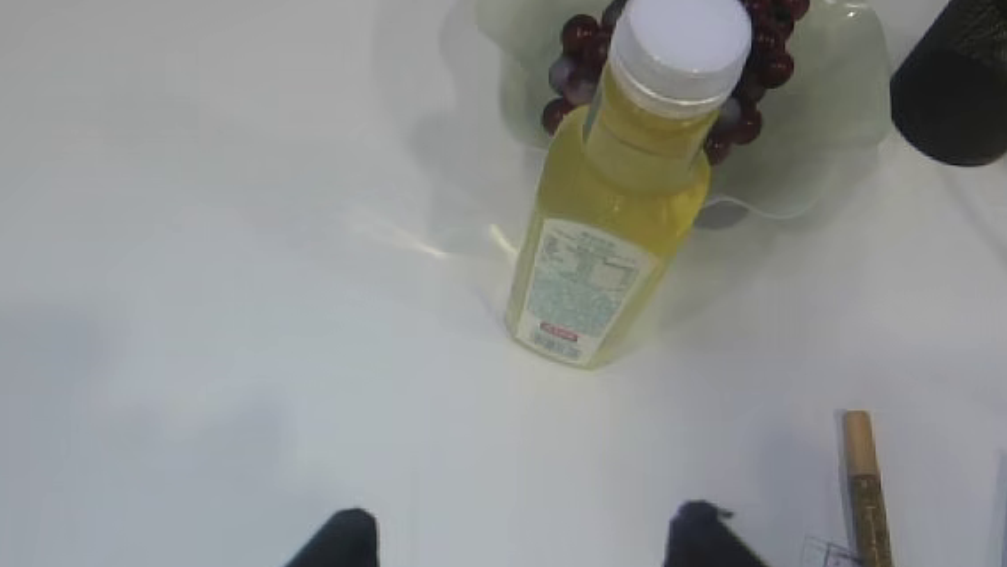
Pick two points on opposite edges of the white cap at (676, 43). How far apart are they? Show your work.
Real size ≈ 4.0 cm
Endpoints: (616, 24), (743, 66)
Size in the image = sqrt((743 - 616)^2 + (66 - 24)^2) = 134 px
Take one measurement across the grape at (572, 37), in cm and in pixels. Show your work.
Real size ≈ 1.9 cm
Endpoints: (563, 50), (589, 16)
Size in the image = sqrt((589 - 563)^2 + (50 - 16)^2) = 43 px
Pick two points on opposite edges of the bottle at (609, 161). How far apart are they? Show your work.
Real size ≈ 5.9 cm
Endpoints: (553, 143), (705, 194)
Size in the image = sqrt((705 - 553)^2 + (194 - 143)^2) = 160 px
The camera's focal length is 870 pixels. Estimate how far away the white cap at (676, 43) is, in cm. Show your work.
Depth = focal length * real size / size in the image = 870 * 4.0 / 134 = 26.0 cm
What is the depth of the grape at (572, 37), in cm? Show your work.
Depth = focal length * real size / size in the image = 870 * 1.9 / 43 = 38.4 cm
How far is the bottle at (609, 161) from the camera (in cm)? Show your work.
Depth = focal length * real size / size in the image = 870 * 5.9 / 160 = 32.1 cm
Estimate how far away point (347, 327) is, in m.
0.429
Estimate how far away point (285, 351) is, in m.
0.421
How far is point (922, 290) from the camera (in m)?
0.475
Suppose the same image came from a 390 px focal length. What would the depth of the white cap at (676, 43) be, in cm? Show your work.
Depth = focal length * real size / size in the image = 390 * 4.0 / 134 = 11.6 cm
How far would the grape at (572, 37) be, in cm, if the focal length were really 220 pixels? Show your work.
Depth = focal length * real size / size in the image = 220 * 1.9 / 43 = 9.7 cm
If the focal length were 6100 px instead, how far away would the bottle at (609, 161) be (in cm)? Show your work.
Depth = focal length * real size / size in the image = 6100 * 5.9 / 160 = 224.9 cm
